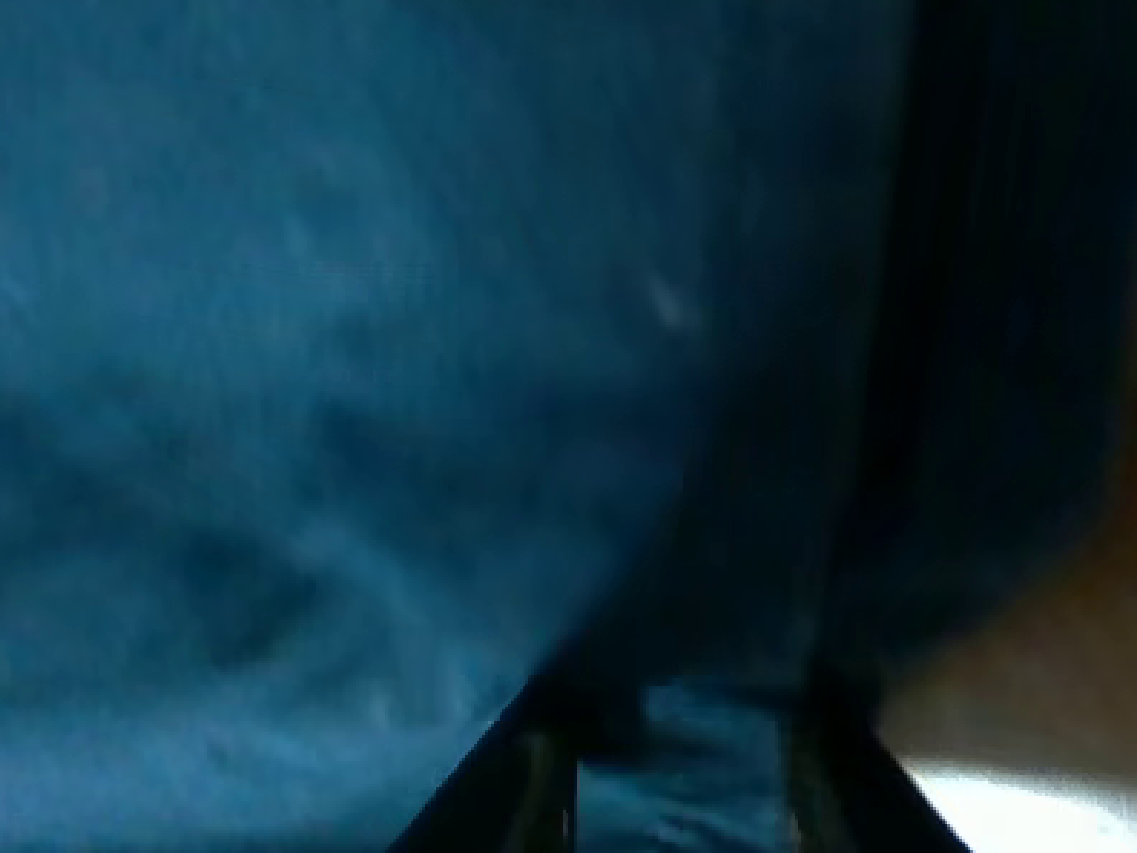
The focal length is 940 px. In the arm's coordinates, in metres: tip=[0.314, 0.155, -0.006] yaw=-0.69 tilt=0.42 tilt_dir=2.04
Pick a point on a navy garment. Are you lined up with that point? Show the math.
Navy garment: at (343, 219)
Going straight down, the gripper lands at: (691, 720)
Gap right in the image ~ -0.033 m
Gap up in the image ~ 0.052 m
Image right, in the arm's axes = (cos(yaw), sin(yaw)) = (cos(-0.69), sin(-0.69)) = (0.771, -0.637)
Image up, in the arm's axes = (-sin(yaw), cos(yaw)) = (0.637, 0.771)
Move = gap right * image right + gap up * image up = -0.033 * (0.771, -0.637) + 0.052 * (0.637, 0.771) = (0.008, 0.061) m
New position = tip + move = (0.314, 0.155) + (0.008, 0.061) = (0.322, 0.216) m
Distance to move = sqrt(0.008**2 + 0.061**2) = 0.062 m
Lined up (within 0.02 m)? 0.062 >= 0.02, so no
